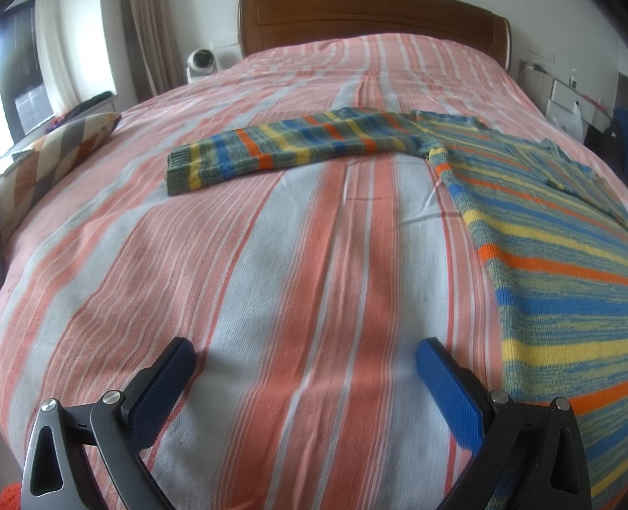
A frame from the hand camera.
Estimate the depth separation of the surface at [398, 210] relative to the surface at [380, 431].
Estimated 0.077 meters.
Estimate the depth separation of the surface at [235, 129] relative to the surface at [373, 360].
Estimated 0.169 meters.
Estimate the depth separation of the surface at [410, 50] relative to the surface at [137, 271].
Estimated 0.841 meters.
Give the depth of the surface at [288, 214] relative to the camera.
0.143 meters, roughly.
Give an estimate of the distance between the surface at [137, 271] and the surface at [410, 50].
The distance is about 1.467 meters.
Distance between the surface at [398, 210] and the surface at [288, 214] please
It's about 0.063 meters.
